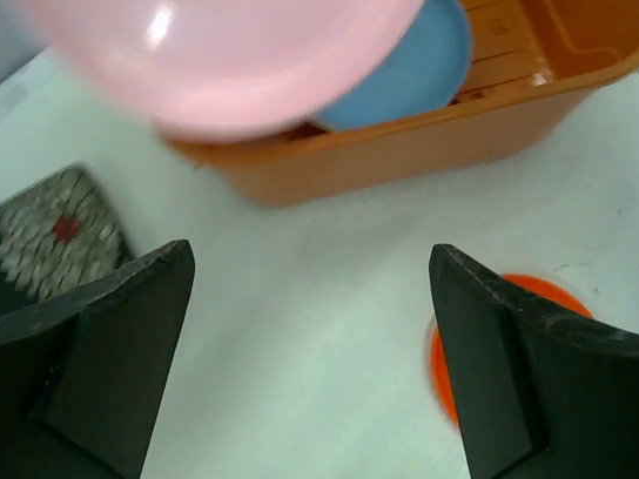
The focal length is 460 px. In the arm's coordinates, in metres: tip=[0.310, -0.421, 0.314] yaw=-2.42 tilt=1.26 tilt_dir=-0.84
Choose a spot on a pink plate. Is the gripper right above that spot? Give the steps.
Pink plate: pixel (223, 26)
Spot straight below the gripper: (332, 337)
Offset right in the picture: about -0.056 m
Offset up in the picture: about 0.151 m
Picture right, in the arm's axes = (cos(yaw), sin(yaw)) = (cos(-2.42), sin(-2.42)) = (-0.751, -0.661)
Picture up, in the arm's axes = (-sin(yaw), cos(yaw)) = (0.661, -0.751)
Move = offset right * picture right + offset up * picture up = -0.056 * (-0.751, -0.661) + 0.151 * (0.661, -0.751) = (0.142, -0.076) m
New position = tip + move = (0.310, -0.421) + (0.142, -0.076) = (0.452, -0.497) m
Length of the move = sqrt(0.142^2 + (-0.076)^2) = 0.161 m
Lined up (within 0.02 m)? 0.161 >= 0.02, so no
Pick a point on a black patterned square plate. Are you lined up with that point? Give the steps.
Black patterned square plate: pixel (54, 238)
Spot straight below the gripper: (332, 337)
Offset right in the picture: about -0.275 m
Offset up in the picture: about 0.092 m
Picture right, in the arm's axes = (cos(yaw), sin(yaw)) = (cos(-2.42), sin(-2.42)) = (-0.751, -0.661)
Picture up, in the arm's axes = (-sin(yaw), cos(yaw)) = (0.661, -0.751)
Move = offset right * picture right + offset up * picture up = -0.275 * (-0.751, -0.661) + 0.092 * (0.661, -0.751) = (0.267, 0.113) m
New position = tip + move = (0.310, -0.421) + (0.267, 0.113) = (0.577, -0.308) m
Length of the move = sqrt(0.267^2 + 0.113^2) = 0.290 m
Lined up (within 0.02 m)? 0.290 >= 0.02, so no
